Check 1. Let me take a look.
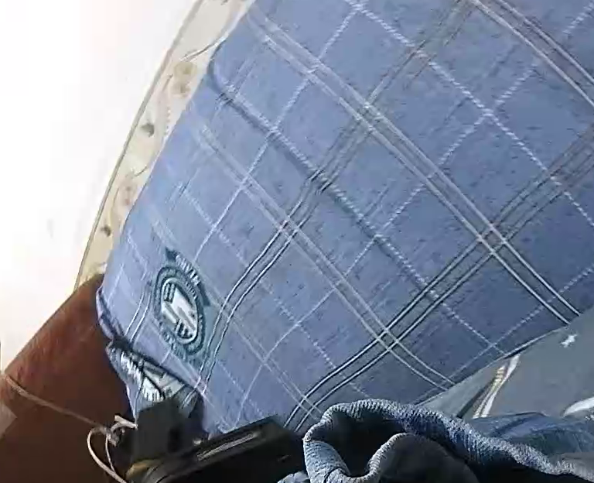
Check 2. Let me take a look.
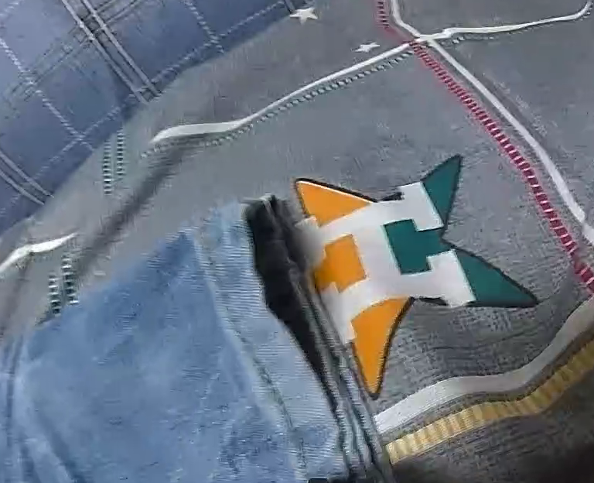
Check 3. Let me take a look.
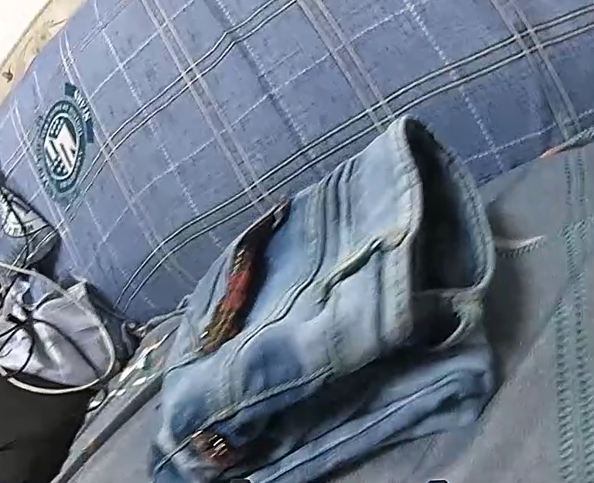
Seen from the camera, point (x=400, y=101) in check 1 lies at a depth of 0.41 m.
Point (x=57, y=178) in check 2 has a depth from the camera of 0.43 m.
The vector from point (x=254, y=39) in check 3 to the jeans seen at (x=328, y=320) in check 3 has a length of 0.37 m.
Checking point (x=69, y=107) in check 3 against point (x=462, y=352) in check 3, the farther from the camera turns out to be point (x=69, y=107) in check 3.
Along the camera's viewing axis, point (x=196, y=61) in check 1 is 0.78 m out.
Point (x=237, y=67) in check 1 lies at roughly 0.52 m from the camera.
